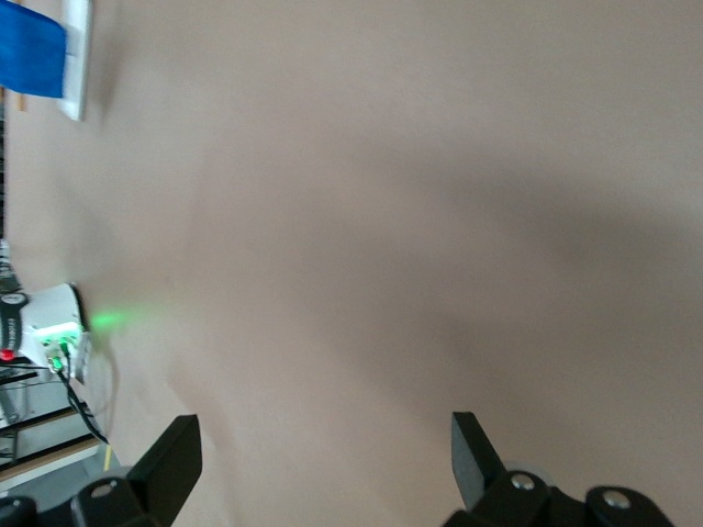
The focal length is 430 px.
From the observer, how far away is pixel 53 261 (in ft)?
3.50

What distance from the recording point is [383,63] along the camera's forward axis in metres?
0.39

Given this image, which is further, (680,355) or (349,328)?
(349,328)

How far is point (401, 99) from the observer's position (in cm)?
37.9

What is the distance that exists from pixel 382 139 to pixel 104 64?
648 mm

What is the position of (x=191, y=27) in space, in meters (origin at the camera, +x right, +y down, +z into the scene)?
(-0.220, -0.322, 0.571)

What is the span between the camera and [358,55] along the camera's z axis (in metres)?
0.40

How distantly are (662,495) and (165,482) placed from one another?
0.32 m

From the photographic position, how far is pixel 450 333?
37.1 centimetres

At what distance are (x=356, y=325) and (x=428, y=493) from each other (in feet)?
0.57

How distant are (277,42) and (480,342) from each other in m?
0.38

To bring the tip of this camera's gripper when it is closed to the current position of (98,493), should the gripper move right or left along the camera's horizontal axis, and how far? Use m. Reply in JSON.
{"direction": "left", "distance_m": 0.051}

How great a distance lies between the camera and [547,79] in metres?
0.30

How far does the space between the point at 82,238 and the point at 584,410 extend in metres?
0.98

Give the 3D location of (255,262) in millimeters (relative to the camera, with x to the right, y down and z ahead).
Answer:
(-124, -3, 534)

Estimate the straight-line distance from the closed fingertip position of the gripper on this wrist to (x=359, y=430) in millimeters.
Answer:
309

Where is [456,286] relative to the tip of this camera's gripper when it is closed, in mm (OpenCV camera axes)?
(98, -42, 200)

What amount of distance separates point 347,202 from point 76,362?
91.6 cm

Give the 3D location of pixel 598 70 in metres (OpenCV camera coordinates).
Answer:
(0.164, -0.131, 0.282)

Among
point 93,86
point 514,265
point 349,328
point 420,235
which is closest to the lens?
point 514,265

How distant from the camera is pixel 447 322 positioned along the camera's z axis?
37.2 cm

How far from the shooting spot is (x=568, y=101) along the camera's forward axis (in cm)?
29.5

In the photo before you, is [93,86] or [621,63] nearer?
[621,63]

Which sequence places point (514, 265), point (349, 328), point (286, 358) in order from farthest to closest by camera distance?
1. point (286, 358)
2. point (349, 328)
3. point (514, 265)

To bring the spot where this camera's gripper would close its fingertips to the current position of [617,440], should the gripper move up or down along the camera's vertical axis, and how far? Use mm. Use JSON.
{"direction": "down", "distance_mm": 65}

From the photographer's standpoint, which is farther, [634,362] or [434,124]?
[434,124]

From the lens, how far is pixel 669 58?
0.26 metres
